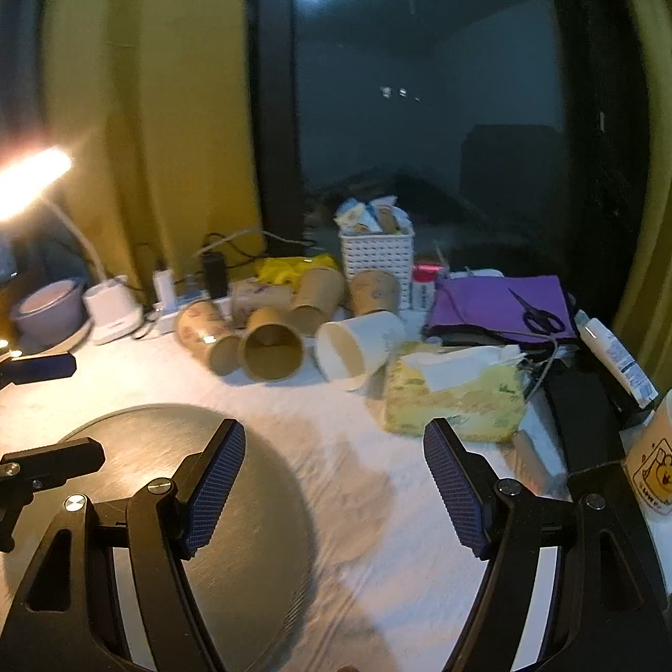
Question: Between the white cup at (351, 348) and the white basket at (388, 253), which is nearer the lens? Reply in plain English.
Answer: Between the white basket at (388, 253) and the white cup at (351, 348), the one more in the foreground is the white cup.

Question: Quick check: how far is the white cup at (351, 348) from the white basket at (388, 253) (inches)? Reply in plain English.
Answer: Taking depth into account, the white cup at (351, 348) and the white basket at (388, 253) are 6.9 in apart.

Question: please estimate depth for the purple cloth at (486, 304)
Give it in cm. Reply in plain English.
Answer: From where the picture was taken, the purple cloth at (486, 304) is about 39.1 cm away.

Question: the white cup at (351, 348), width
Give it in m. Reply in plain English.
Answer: In reality, the white cup at (351, 348) is 0.061 m wide.

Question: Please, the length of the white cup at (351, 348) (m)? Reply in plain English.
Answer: Measured along its longest side, the white cup at (351, 348) is about 0.091 m.

